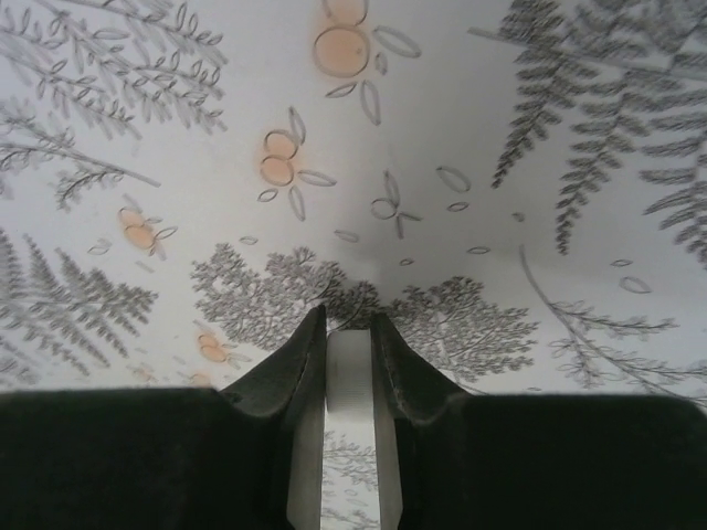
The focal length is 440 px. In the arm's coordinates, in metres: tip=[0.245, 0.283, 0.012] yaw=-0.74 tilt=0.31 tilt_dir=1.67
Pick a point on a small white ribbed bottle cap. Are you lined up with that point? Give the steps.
Small white ribbed bottle cap: at (351, 364)
Going straight down, the gripper lands at: (350, 319)
Gap right in the image ≈ 0.005 m
Gap up in the image ≈ -0.002 m
Image right, in the arm's axes = (cos(yaw), sin(yaw)) = (cos(-0.74), sin(-0.74)) = (0.738, -0.674)
Image up, in the arm's axes = (-sin(yaw), cos(yaw)) = (0.674, 0.738)
Move = gap right × image right + gap up × image up = 0.005 × (0.738, -0.674) + (-0.002) × (0.674, 0.738) = (0.002, -0.005) m
New position = tip + move = (0.245, 0.283) + (0.002, -0.005) = (0.247, 0.278) m
Length of the move = √(0.002² + (-0.005)²) = 0.005 m
Lined up (within 0.02 m)? 0.005 < 0.02, so yes
